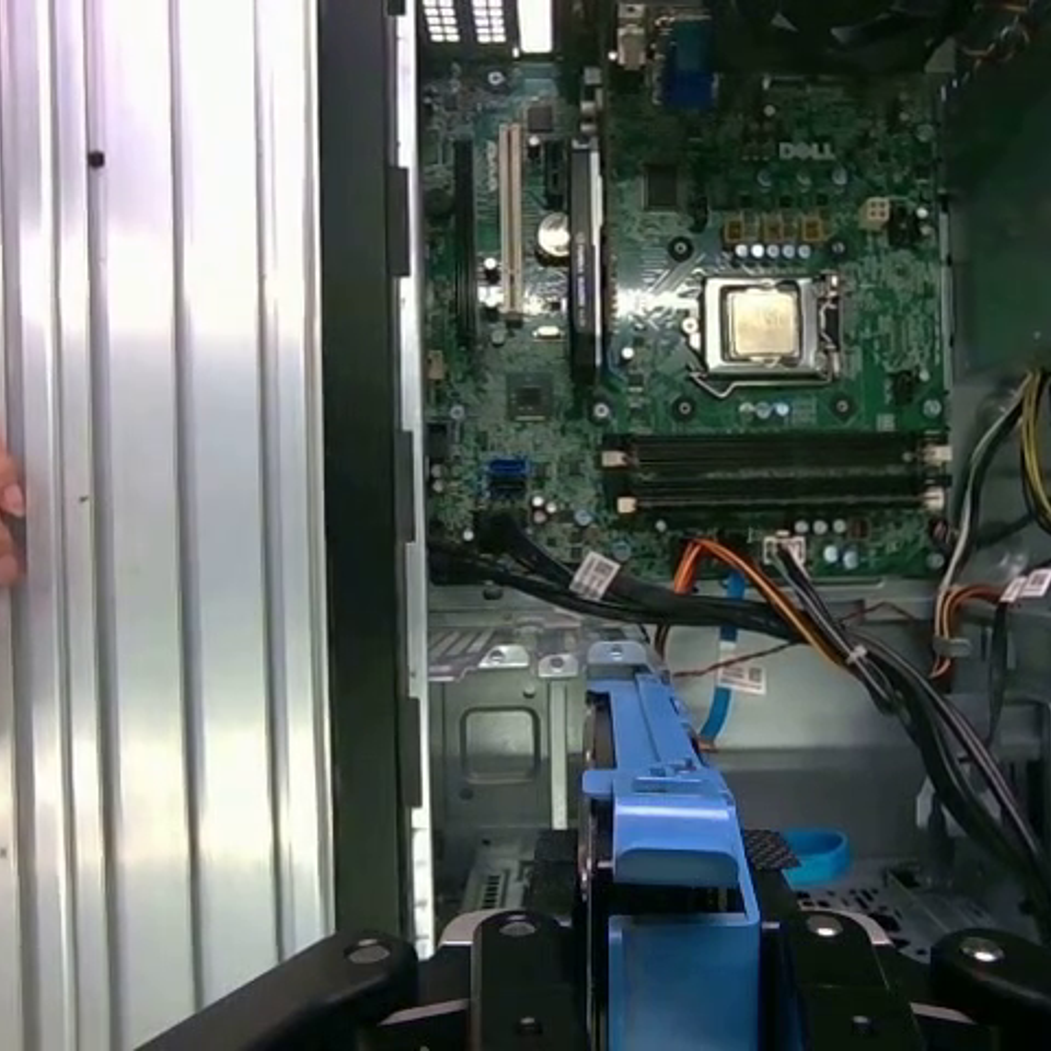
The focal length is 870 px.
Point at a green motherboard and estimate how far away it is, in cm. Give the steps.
Pixel: (752, 399)
Edges: (683, 108), (683, 537)
Size in pixels = 537 − 108 = 429 px
Actual size ≈ 20.3 cm
Depth = focal length × actual size ÷ size in pixels = 870 × 20.3 ÷ 429 = 41.2 cm
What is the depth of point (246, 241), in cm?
41.6
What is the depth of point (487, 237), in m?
0.397
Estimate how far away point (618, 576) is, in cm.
33.4
